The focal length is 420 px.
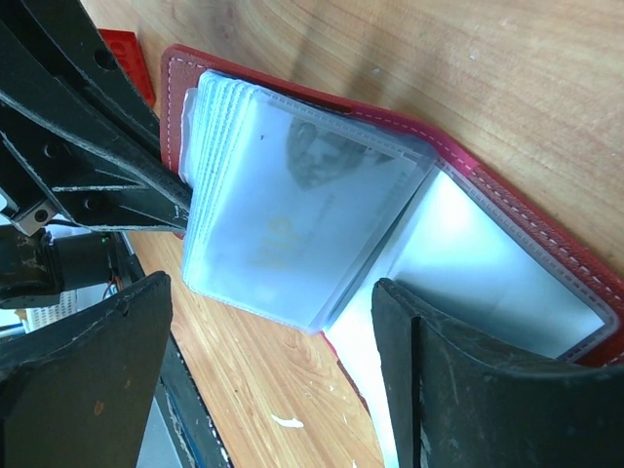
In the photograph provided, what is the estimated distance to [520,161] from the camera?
11.0 cm

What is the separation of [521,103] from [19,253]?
462mm

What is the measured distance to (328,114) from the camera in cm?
11.4

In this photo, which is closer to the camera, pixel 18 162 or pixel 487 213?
pixel 487 213

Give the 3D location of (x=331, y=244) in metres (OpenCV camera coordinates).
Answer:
(0.006, 0.003, 0.139)

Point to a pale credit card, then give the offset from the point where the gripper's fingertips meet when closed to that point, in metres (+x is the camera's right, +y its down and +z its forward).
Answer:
(298, 209), offset (0.010, -0.025, -0.017)

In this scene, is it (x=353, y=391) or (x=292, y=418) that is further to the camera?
(x=292, y=418)

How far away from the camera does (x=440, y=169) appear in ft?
0.40

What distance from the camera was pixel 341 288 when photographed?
0.15 m

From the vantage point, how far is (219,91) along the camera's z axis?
0.373 ft

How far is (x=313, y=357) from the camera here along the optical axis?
0.20 meters

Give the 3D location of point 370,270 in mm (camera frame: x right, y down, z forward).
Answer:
(20, 13, 147)

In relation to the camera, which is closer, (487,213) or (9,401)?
(9,401)

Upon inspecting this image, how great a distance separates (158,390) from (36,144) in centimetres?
34.5

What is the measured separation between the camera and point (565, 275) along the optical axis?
10.1 cm

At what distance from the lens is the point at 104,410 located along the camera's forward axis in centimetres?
9.2

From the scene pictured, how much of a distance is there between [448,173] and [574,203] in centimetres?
3.2

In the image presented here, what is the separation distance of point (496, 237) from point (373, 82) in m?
0.07
